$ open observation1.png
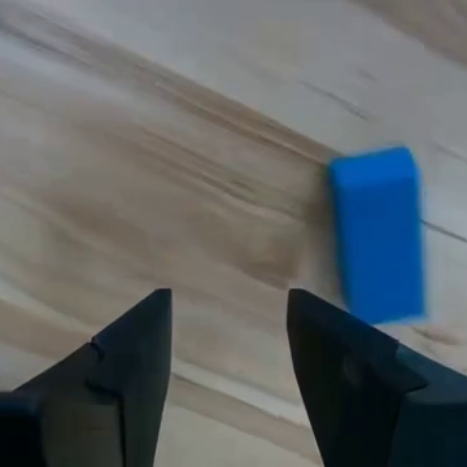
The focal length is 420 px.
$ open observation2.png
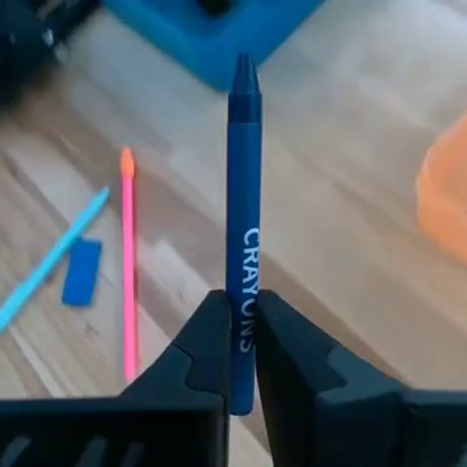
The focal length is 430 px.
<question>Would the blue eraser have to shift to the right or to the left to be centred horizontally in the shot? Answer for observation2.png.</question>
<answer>right</answer>
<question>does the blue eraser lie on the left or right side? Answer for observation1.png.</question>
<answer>right</answer>
